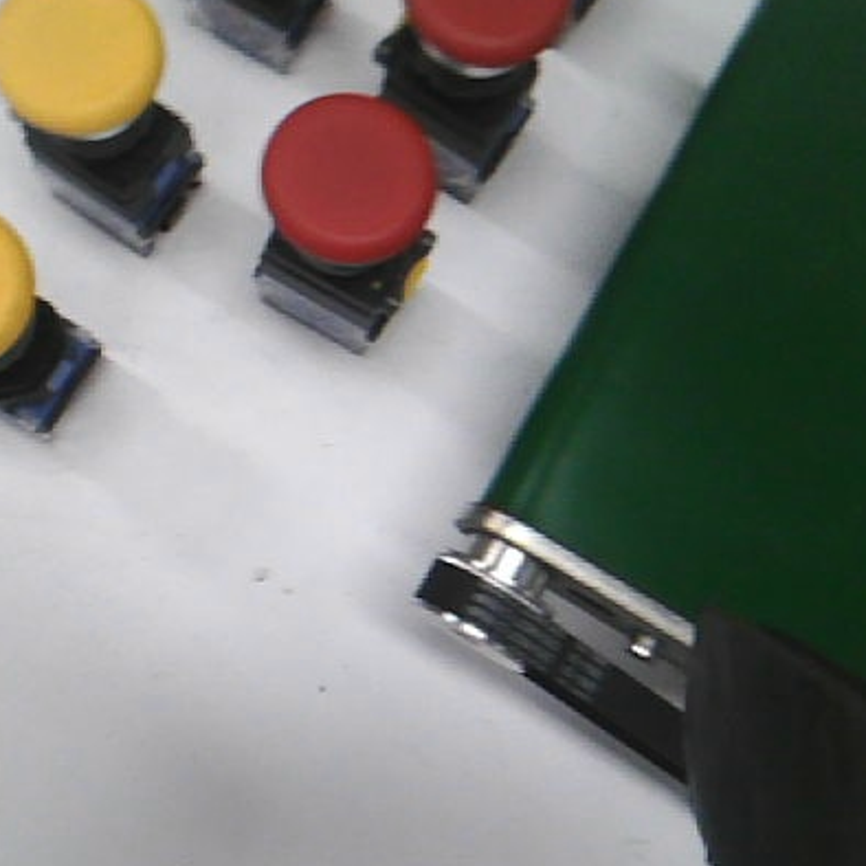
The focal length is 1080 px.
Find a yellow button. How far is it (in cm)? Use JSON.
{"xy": [73, 40], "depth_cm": 23.2}
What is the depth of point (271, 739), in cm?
28.0
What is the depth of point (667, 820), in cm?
28.1
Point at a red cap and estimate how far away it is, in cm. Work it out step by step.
Pixel: (346, 170)
Endpoints: (262, 180), (436, 180)
Size in the image = 436 − 262 = 174 px
Actual size ≈ 3.7 cm
Distance = focal length × actual size / size in the image = 1080 × 3.7 / 174 = 23.0 cm
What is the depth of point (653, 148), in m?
0.31
